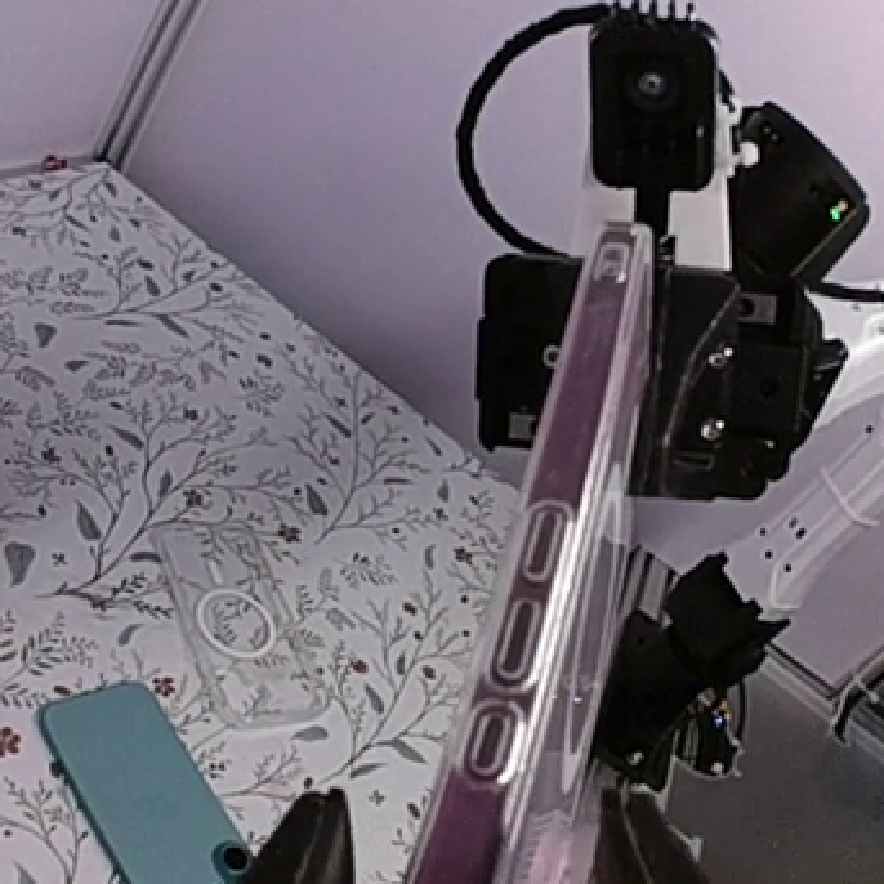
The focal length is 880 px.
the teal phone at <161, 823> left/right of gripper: Left
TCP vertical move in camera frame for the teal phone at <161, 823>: Down
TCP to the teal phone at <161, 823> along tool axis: 193 millimeters
